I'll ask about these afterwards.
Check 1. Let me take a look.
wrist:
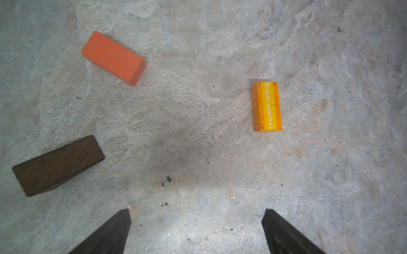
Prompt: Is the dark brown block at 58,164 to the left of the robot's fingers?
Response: Yes

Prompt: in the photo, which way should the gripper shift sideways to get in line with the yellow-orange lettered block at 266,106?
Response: right

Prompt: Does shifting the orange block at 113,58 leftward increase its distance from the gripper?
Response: Yes

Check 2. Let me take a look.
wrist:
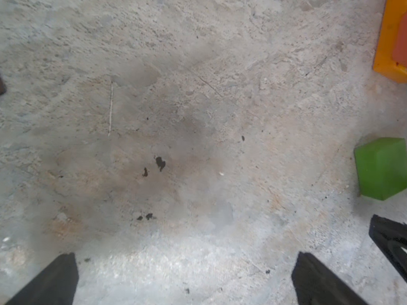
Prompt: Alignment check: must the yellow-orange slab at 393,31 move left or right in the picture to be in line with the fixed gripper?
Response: left

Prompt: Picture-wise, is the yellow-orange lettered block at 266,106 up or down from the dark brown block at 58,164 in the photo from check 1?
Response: up

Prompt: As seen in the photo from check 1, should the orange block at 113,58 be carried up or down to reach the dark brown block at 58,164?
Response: down

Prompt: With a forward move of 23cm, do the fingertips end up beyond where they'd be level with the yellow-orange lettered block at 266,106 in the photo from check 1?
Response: Yes

